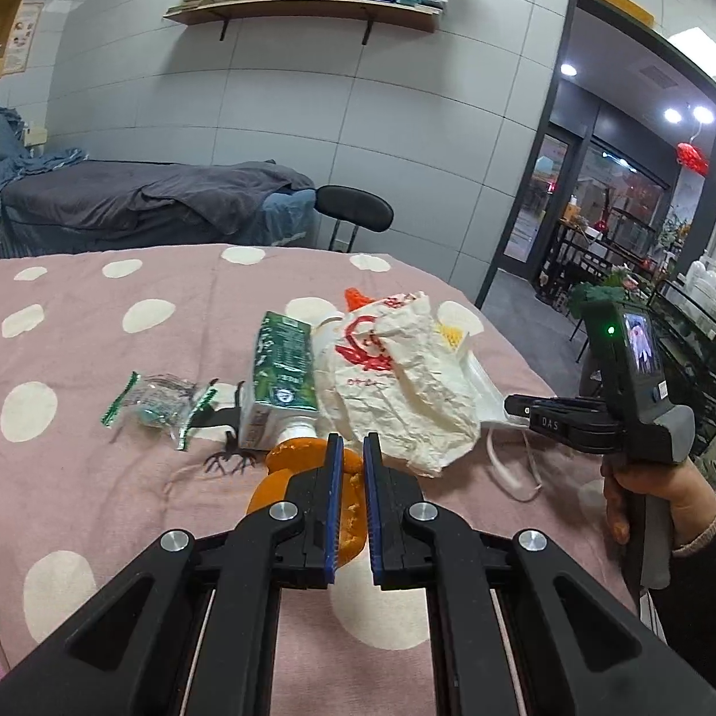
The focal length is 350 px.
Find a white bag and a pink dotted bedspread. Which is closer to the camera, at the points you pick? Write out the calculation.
White bag: at (386, 370), depth ≈ 25.9 cm
Pink dotted bedspread: at (84, 326), depth ≈ 32.4 cm
Comparison: 25.9 < 32.4
Closer to the camera: white bag
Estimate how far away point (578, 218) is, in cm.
343.4
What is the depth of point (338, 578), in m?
0.170
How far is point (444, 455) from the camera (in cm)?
23.0
